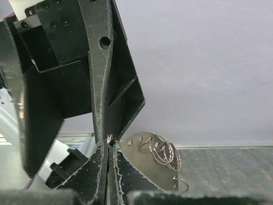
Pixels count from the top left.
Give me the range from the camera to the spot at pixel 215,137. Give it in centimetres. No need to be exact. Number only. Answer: 77
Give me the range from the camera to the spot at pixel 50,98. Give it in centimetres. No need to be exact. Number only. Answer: 22
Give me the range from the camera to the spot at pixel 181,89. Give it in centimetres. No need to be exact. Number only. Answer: 71
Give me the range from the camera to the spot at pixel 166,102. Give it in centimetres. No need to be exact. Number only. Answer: 73
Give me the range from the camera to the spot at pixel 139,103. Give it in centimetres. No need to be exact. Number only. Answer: 21
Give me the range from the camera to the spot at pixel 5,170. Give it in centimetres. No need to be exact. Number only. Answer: 65
